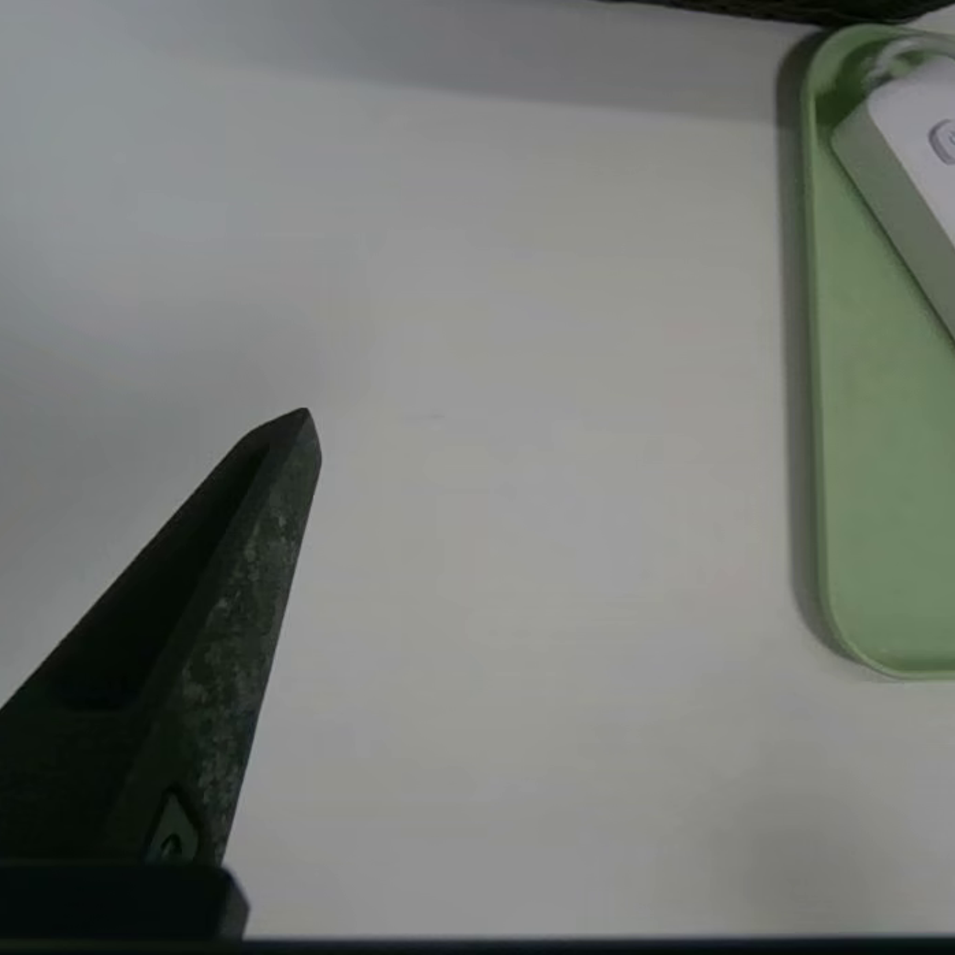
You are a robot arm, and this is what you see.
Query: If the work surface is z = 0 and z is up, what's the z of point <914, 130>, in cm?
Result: Approximately 3.2 centimetres
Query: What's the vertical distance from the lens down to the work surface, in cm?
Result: Approximately 31.6 centimetres
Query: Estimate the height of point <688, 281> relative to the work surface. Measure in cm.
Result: Approximately 0.0 centimetres
